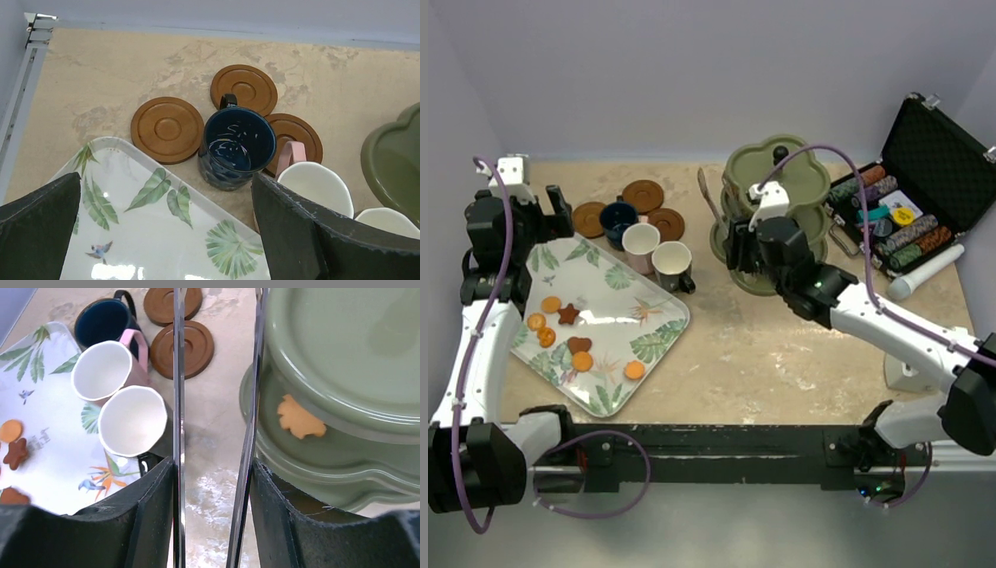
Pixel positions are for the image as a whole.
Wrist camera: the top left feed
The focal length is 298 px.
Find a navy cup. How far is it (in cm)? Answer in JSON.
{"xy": [237, 148], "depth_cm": 41.8}
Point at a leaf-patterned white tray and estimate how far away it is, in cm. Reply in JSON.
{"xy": [153, 242], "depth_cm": 36.8}
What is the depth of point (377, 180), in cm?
42.4
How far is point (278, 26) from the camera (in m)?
0.569
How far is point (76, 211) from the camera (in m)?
0.143
